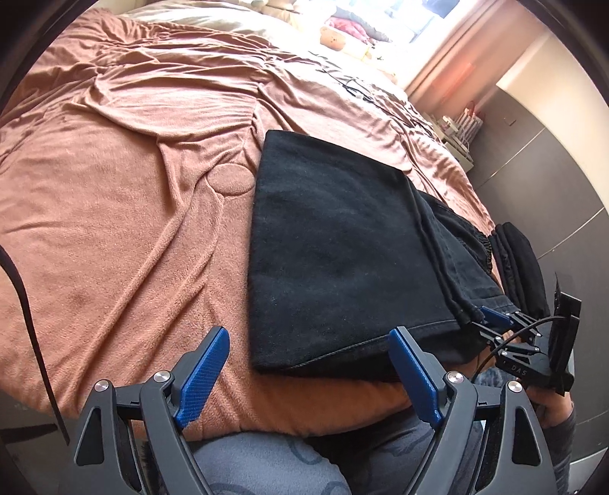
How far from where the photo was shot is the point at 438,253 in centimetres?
28.5

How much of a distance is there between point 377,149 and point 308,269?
0.385 m

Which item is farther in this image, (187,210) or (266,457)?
(187,210)

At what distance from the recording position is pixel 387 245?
0.258 metres

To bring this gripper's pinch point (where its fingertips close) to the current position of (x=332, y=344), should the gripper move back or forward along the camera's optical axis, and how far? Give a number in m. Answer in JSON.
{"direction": "forward", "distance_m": 0.031}

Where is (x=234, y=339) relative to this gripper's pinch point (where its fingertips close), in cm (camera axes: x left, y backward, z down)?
(5.2, -3.1, 2.0)

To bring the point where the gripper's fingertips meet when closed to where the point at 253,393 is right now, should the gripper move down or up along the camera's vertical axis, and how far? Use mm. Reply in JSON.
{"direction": "down", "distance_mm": 58}

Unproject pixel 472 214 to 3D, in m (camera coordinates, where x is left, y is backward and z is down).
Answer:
(-0.508, -0.569, -0.152)

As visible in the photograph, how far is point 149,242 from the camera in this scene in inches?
6.50

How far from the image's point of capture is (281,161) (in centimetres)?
25.7

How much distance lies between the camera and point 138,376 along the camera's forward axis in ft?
0.373

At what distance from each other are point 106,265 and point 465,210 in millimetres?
754

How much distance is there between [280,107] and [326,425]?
0.470 metres

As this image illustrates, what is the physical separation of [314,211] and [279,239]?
53 mm

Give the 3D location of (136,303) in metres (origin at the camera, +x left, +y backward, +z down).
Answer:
(0.124, -0.138, 0.029)

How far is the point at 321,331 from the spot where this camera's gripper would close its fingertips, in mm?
41

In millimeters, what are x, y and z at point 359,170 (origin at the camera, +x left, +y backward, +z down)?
(-76, -309, -134)

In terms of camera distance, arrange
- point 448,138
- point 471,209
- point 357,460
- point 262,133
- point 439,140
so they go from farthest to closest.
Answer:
point 448,138 → point 439,140 → point 471,209 → point 262,133 → point 357,460

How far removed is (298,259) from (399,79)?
1748 mm

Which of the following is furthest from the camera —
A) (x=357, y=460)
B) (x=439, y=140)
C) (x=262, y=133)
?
(x=439, y=140)

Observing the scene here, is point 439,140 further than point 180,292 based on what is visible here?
Yes

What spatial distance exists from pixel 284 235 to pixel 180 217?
0.096 meters

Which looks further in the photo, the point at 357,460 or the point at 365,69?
the point at 365,69

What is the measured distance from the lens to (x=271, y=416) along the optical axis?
14.5cm

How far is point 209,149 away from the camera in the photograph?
24.2 cm

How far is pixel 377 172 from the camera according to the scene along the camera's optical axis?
0.325 m

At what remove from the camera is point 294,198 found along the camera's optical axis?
0.770ft
